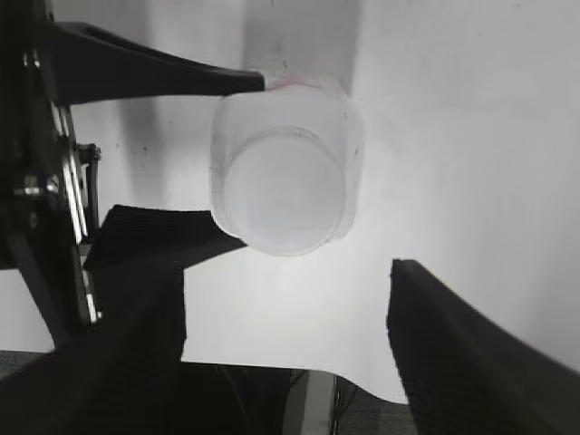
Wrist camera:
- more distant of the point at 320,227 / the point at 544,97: The point at 544,97
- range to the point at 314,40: 0.228 meters
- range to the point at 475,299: 0.280 meters
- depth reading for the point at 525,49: 0.223 meters
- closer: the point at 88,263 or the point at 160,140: The point at 88,263
